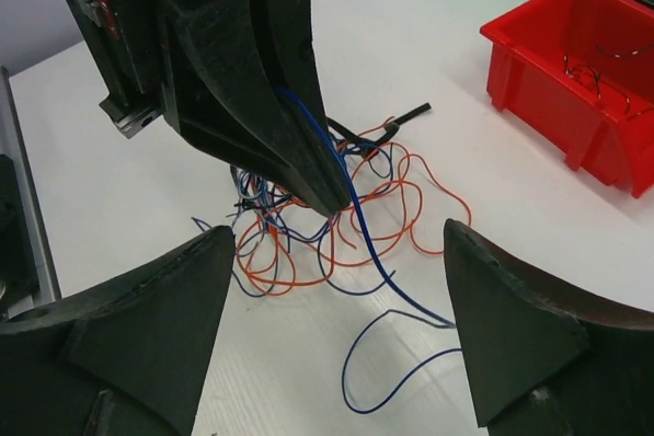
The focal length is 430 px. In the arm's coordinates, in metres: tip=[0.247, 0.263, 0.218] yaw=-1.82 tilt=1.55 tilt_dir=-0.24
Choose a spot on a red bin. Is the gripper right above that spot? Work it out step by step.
Red bin: pixel (597, 69)
Spot straight below the gripper: (387, 377)
Offset right in the picture ≈ 0.223 m
Offset up in the picture ≈ 0.265 m
Picture right, in the arm's axes = (cos(yaw), sin(yaw)) = (cos(-1.82), sin(-1.82)) = (-0.247, -0.969)
Picture up, in the arm's axes = (-sin(yaw), cos(yaw)) = (0.969, -0.247)
Move = offset right × picture right + offset up × picture up = 0.223 × (-0.247, -0.969) + 0.265 × (0.969, -0.247) = (0.202, -0.282) m
New position = tip + move = (0.247, 0.263) + (0.202, -0.282) = (0.449, -0.019) m
Length of the move = √(0.202² + (-0.282)²) = 0.347 m
Lined up (within 0.02 m)? 0.347 ≥ 0.02, so no
